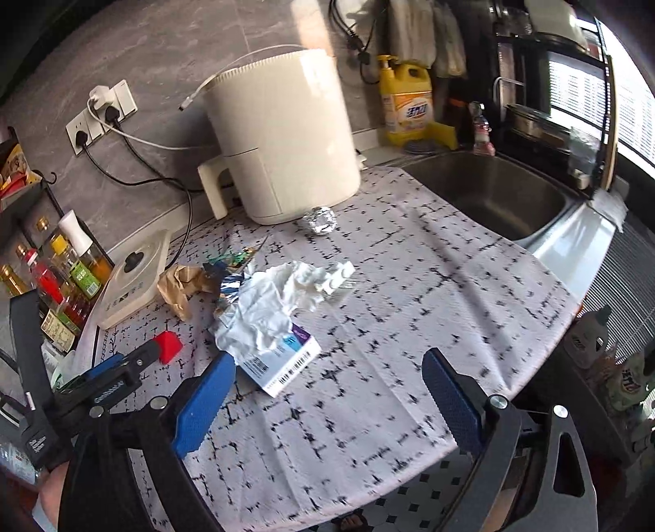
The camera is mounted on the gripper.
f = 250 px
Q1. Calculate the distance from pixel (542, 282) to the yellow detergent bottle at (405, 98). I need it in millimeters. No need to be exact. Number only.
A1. 509

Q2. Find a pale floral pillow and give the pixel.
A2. not in view

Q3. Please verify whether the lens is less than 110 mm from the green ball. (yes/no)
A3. not in frame

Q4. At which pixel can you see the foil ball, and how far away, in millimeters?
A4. (320, 218), 333 mm

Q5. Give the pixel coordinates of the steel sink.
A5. (491, 196)

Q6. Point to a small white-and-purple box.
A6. (286, 360)

